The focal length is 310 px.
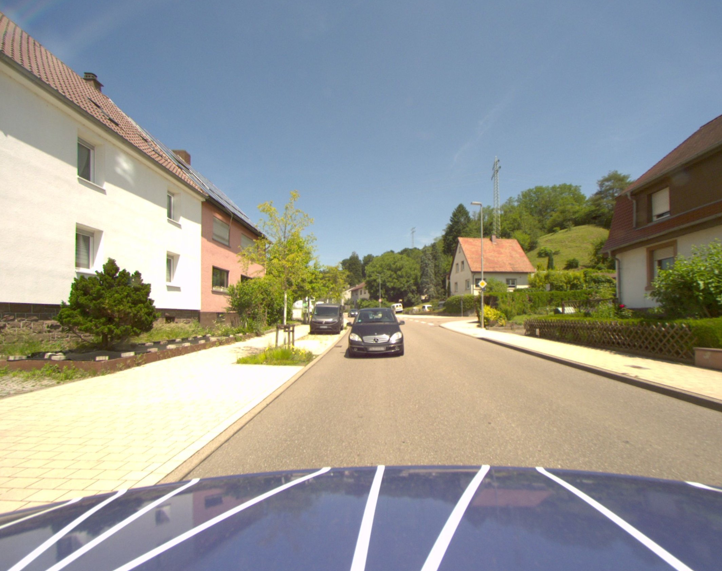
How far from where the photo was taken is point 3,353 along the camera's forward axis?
281 inches

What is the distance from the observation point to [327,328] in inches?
684

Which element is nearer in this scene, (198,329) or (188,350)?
(188,350)

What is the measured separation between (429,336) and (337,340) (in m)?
5.12

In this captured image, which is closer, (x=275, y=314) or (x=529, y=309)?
(x=275, y=314)

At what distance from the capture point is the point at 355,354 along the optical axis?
937cm

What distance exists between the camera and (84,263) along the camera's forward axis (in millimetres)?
10518

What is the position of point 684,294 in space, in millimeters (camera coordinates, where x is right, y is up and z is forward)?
(7723, -201, 6812)

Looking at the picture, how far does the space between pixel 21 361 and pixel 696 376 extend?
14392mm

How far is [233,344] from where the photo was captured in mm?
12759

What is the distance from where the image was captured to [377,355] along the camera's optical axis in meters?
10.7

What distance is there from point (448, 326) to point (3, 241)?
20.9 m

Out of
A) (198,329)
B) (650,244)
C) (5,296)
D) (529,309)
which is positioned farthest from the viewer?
(529,309)

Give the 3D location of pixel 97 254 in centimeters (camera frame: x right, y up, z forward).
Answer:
(-829, 91, 1057)

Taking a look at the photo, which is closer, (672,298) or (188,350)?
(672,298)

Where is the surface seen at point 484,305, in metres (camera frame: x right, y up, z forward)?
(9.86, -1.59, 23.71)

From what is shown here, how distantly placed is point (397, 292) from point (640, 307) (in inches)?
2296

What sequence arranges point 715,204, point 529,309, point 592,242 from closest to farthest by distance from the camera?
point 715,204 → point 529,309 → point 592,242

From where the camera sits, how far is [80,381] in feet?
22.0

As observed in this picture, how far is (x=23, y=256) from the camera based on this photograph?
27.5 ft

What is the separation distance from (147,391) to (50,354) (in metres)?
3.80

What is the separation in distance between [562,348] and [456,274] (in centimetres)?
3660

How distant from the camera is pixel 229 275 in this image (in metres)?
19.2
